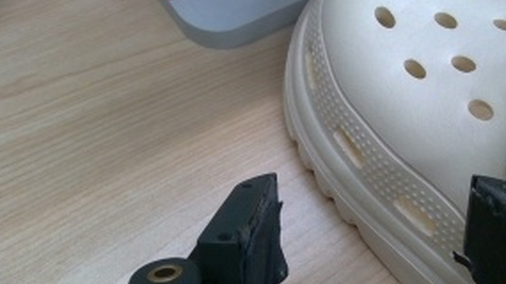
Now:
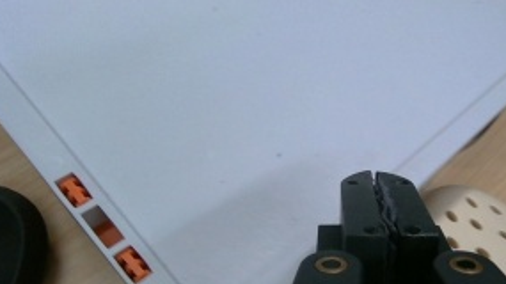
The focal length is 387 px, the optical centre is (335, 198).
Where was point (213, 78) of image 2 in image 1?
out of view
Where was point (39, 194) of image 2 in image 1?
out of view
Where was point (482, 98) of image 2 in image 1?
out of view
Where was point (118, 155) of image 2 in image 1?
out of view
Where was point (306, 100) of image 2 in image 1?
out of view
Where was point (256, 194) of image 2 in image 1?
out of view
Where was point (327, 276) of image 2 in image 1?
on the gripper
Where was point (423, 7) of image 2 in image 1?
out of view
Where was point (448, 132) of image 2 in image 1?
out of view
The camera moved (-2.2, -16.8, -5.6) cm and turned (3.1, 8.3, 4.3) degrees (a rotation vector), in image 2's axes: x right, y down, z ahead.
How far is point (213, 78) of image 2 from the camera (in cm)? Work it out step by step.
Same point in image 1: out of view, so can't triangulate
Depth by eye: about 13.7 cm
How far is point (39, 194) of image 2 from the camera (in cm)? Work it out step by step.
Same point in image 1: out of view, so can't triangulate
Depth by eye: about 26.1 cm
